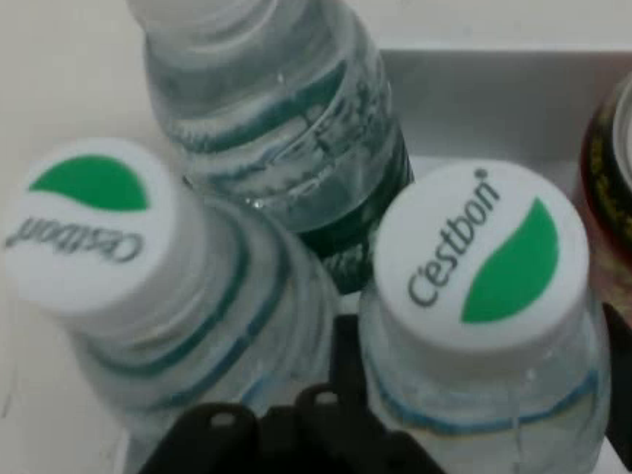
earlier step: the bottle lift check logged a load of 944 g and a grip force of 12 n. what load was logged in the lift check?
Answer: the logged load was 944 g.
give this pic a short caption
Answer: cestbon water bottles by a gripper
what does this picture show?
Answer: it shows a close view from above of some clear capped bottles, with a black gripper at the bottom edge.
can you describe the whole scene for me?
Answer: three clear plastic bottles with white caps are grouped together, and two of the caps show the cestbon name with a green leaf shape. part of a dark can-like item is at the right edge, and black gripper parts poke in at the bottom. the surfaces around them are white and grey.
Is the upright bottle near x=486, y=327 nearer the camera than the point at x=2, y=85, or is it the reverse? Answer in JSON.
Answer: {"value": "upright bottle near x=486, y=327"}
